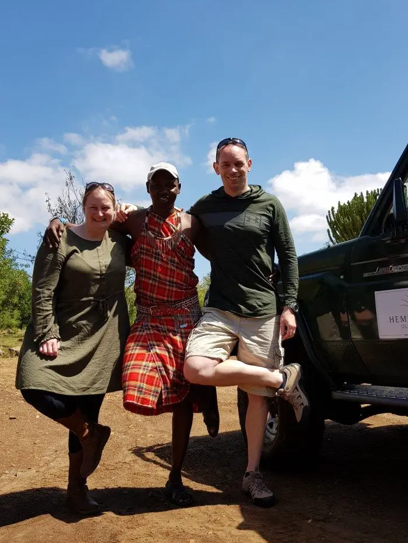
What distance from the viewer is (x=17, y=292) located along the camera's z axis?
54.3 feet

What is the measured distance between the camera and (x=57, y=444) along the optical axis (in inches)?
196

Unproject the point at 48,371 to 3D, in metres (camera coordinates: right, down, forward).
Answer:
(-0.84, 0.54, 2.99)

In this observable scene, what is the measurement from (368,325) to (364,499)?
1.07 m

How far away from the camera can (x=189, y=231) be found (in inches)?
132

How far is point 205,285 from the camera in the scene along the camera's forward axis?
102 feet

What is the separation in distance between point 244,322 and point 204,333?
0.26 m

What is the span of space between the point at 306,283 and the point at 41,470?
2439 mm

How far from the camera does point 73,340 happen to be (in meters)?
3.11

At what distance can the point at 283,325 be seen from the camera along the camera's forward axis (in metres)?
3.23

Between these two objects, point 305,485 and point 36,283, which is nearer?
point 36,283

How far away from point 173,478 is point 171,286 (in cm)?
115

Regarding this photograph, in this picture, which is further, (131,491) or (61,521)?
(131,491)

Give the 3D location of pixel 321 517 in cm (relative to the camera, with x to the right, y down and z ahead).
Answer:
(65, 135, 304)

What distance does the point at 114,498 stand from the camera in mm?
3438

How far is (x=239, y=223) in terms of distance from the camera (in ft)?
10.7

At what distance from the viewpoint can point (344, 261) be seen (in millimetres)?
3484

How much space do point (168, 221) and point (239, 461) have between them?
2156 millimetres

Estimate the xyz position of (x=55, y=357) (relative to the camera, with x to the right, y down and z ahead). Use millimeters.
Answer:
(-809, 468, 3027)

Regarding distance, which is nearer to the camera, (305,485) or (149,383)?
(149,383)

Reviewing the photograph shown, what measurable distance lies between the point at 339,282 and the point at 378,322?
41cm
